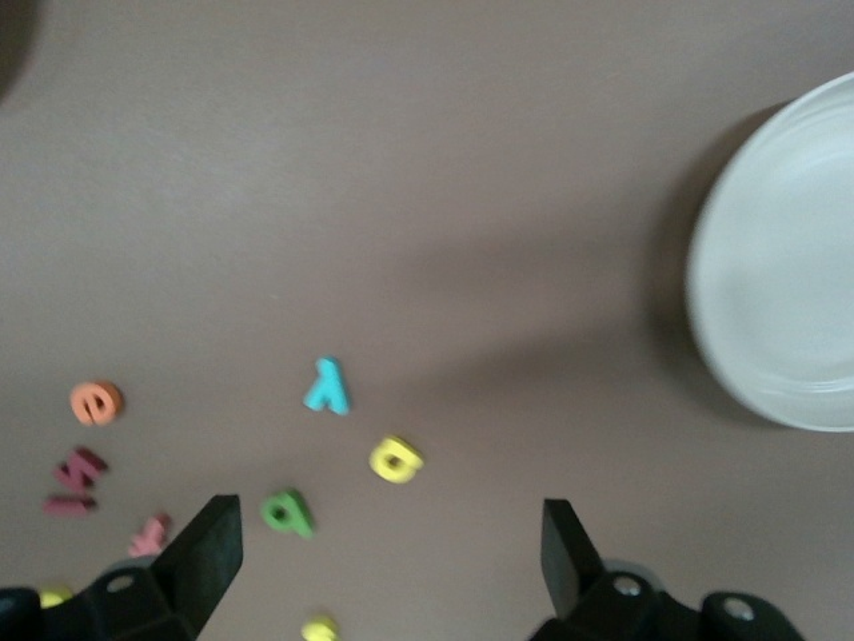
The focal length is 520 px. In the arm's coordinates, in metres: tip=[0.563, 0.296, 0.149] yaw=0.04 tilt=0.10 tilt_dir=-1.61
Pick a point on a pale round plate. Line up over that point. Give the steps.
Pale round plate: pixel (769, 274)
Where the gripper would land: (411, 367)
Gap right in the picture ≈ 0.208 m
Gap up in the picture ≈ 0.055 m
Picture right, in the arm's axes = (cos(yaw), sin(yaw)) = (cos(0.04), sin(0.04)) = (0.999, 0.040)
Picture up, in the arm's axes = (-sin(yaw), cos(yaw)) = (-0.040, 0.999)
Move = gap right × picture right + gap up × picture up = 0.208 × (0.999, 0.040) + 0.055 × (-0.040, 0.999) = (0.206, 0.063) m
Goal = tip + move = (0.563, 0.296) + (0.206, 0.063) = (0.769, 0.359) m
Distance to move = √(0.206² + 0.063²) = 0.215 m
Lined up already (within 0.02 m)? 0.215 ≥ 0.02, so no
